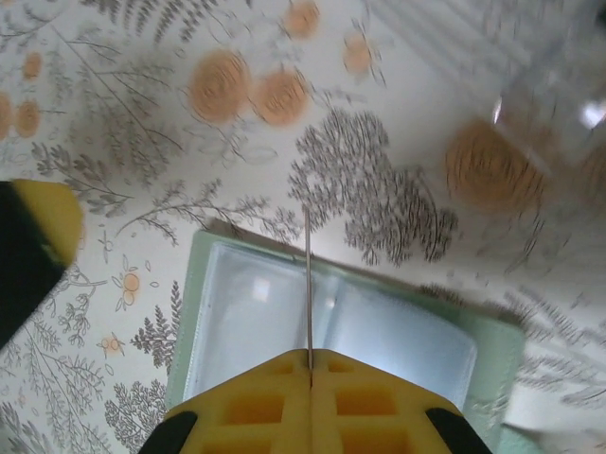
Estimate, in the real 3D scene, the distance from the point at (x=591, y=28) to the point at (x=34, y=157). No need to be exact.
Approximately 34 centimeters
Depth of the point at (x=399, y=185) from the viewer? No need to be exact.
Approximately 16 centimeters
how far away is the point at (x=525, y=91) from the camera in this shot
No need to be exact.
Approximately 14 centimeters
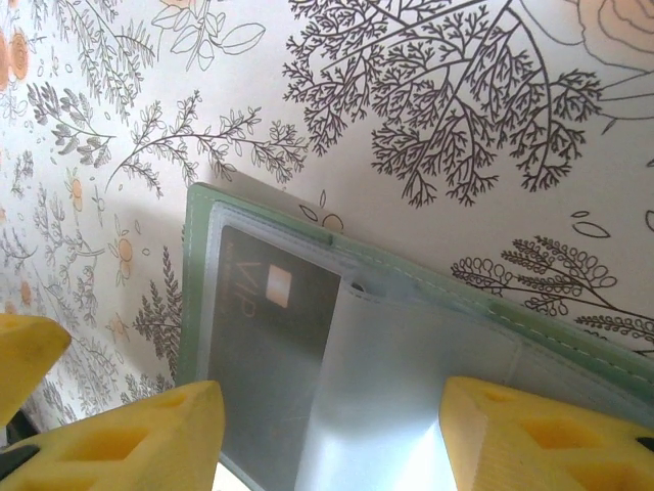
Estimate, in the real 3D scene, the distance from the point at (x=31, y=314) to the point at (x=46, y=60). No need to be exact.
Approximately 18 centimeters
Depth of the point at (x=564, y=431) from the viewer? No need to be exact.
Approximately 7 centimeters
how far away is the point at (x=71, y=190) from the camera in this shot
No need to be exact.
Approximately 22 centimeters
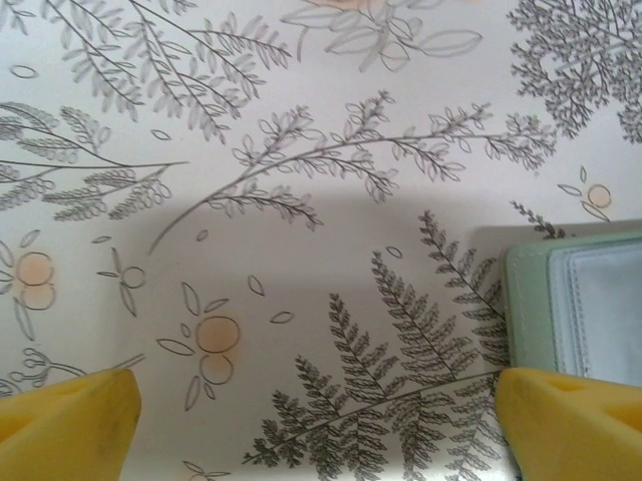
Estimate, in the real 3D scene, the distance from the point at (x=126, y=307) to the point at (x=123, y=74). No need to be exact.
Approximately 7 centimeters
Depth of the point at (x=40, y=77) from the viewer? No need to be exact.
Approximately 12 centimeters
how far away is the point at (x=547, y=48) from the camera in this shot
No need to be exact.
Approximately 13 centimeters
